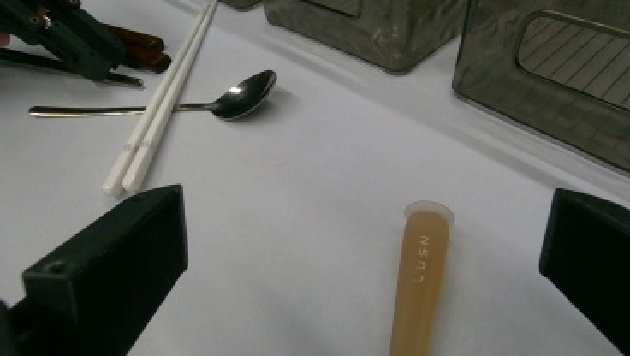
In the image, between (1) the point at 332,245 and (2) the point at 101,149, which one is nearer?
(1) the point at 332,245

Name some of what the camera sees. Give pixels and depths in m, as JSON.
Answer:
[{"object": "amber tube", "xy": [421, 298], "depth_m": 0.133}]

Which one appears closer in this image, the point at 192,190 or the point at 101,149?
the point at 192,190

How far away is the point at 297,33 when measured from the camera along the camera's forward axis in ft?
0.987

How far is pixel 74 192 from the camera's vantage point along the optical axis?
8.31 inches

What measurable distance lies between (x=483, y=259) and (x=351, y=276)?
0.055m

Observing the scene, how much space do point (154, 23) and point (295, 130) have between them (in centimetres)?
22.4

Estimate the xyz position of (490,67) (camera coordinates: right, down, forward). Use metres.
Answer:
(0.094, -0.059, 0.195)

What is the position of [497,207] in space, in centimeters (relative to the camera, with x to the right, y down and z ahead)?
(8.3, 1.4, 16.7)

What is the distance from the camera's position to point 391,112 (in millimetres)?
221

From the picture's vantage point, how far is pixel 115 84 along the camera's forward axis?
11.16 inches

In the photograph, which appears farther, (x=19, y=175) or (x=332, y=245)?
(x=19, y=175)

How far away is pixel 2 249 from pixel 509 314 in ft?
0.771

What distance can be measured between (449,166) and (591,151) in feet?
0.227

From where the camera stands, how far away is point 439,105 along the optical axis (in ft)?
0.722

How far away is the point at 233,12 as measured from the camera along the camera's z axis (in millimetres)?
344

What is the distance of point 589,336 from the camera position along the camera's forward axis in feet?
0.419

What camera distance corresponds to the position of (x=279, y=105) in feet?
0.789
